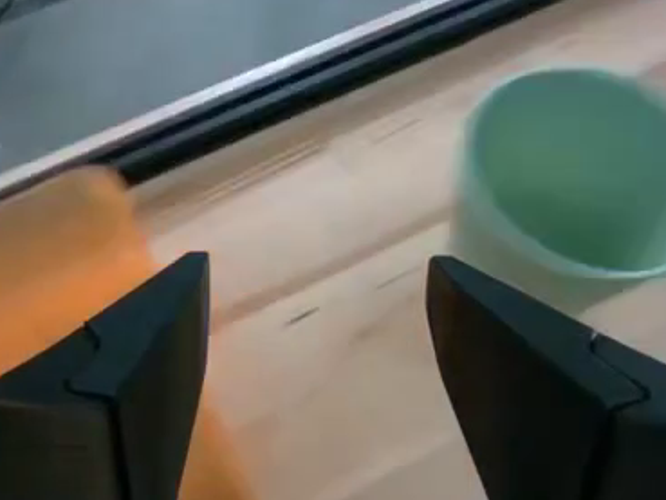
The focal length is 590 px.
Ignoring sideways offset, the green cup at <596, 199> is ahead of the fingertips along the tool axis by 127 millimetres.
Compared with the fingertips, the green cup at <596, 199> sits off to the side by 125 millimetres to the right.
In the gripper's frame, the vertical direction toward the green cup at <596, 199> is down.
